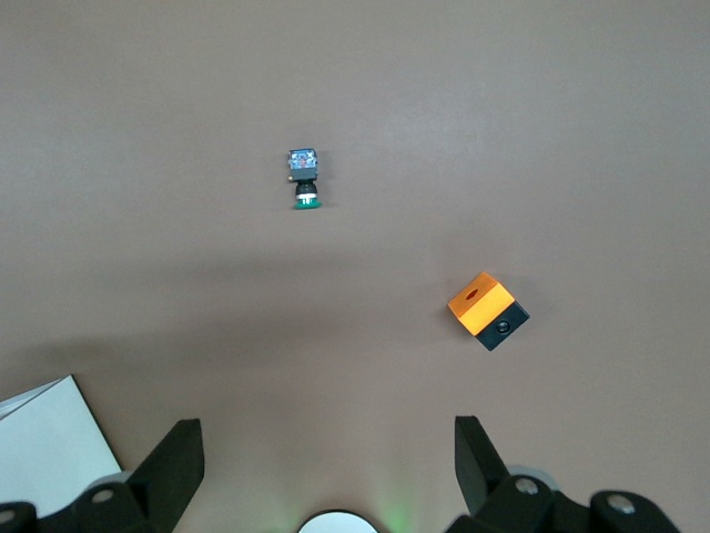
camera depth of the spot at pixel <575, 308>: 0.636m
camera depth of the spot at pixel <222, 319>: 0.645m
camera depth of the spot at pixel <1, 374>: 0.665m
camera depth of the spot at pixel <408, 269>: 0.627m
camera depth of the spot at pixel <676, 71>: 0.570m
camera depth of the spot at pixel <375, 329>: 0.646m
